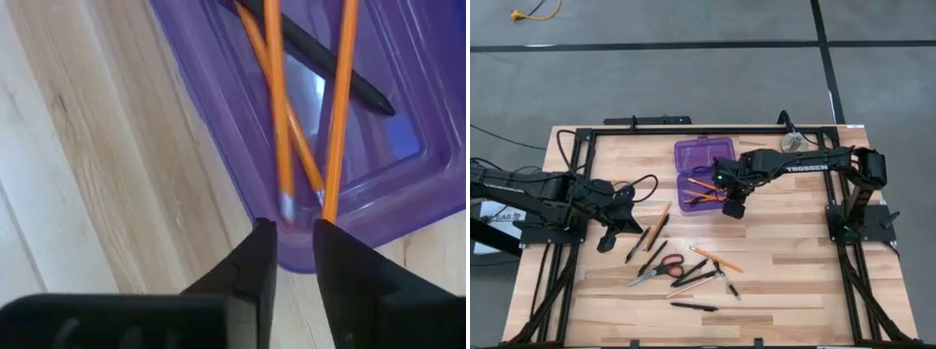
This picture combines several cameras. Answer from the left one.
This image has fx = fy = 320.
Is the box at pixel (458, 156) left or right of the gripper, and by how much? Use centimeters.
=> 10.5 cm to the right.
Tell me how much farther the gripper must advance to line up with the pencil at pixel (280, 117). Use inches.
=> About 3.4 in.
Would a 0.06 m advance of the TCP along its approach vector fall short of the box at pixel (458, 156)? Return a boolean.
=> True
